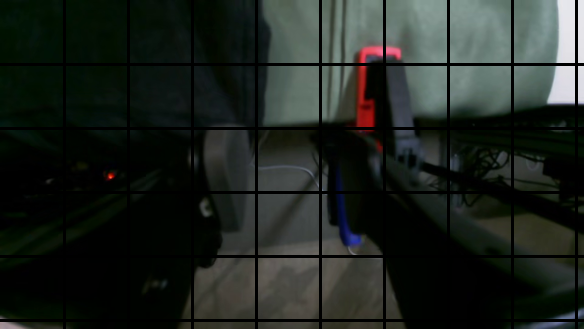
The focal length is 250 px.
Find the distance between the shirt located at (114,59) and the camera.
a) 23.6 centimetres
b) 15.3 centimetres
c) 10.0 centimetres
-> b
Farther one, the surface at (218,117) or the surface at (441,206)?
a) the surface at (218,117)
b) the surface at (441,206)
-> a
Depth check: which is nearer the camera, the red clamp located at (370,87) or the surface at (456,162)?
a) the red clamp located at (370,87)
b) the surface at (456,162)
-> a
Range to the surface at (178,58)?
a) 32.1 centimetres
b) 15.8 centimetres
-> b
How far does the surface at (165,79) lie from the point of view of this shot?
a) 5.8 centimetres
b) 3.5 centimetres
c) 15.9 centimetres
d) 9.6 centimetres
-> c
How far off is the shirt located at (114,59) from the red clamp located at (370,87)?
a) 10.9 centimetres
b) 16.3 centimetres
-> b
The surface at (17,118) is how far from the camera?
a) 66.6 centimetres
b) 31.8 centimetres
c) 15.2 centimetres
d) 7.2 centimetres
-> c
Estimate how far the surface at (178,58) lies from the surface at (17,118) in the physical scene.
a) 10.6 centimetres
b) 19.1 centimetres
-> a
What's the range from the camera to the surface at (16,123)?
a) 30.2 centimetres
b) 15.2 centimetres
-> b
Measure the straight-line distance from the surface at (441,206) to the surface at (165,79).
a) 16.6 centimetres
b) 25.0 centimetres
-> a
